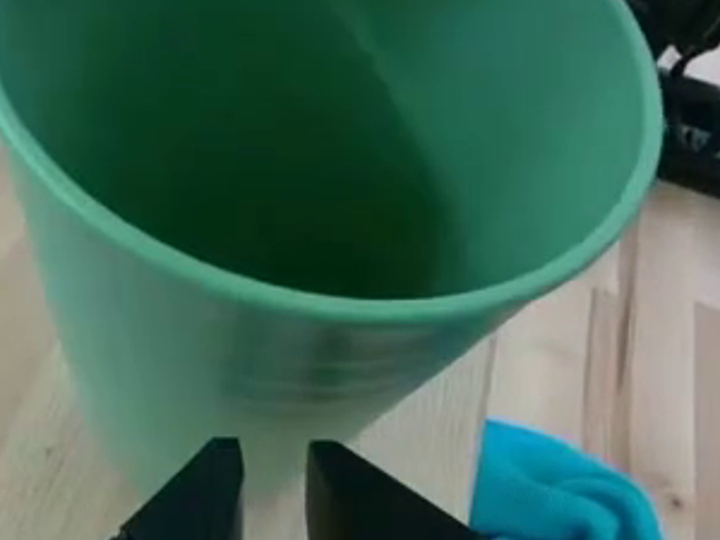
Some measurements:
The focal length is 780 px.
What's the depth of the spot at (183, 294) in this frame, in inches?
3.0

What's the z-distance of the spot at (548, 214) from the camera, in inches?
4.7

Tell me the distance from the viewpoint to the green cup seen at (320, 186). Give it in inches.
6.4

